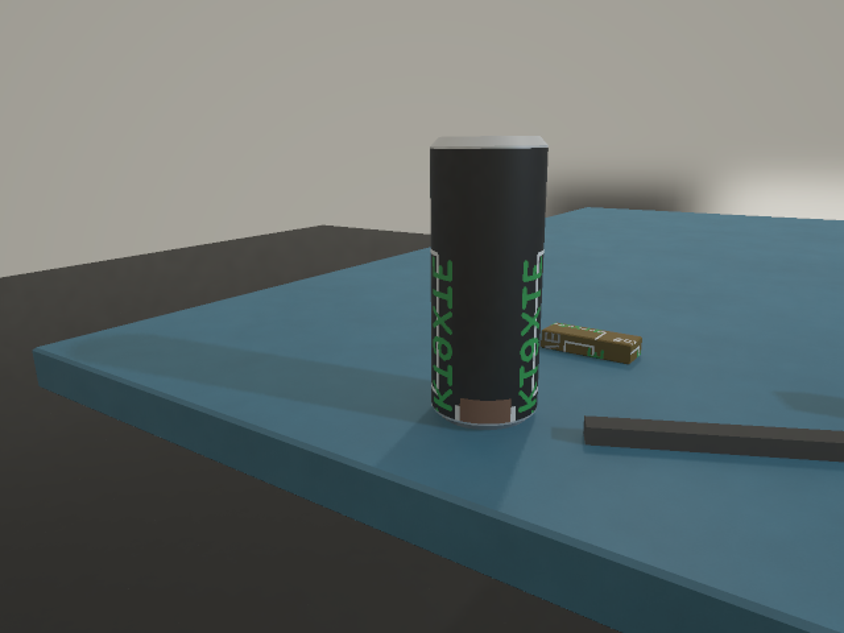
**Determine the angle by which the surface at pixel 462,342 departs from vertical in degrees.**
0

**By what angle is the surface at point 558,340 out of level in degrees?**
89

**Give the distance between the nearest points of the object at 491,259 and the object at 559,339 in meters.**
0.080

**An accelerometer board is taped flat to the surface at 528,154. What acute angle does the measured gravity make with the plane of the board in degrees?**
0

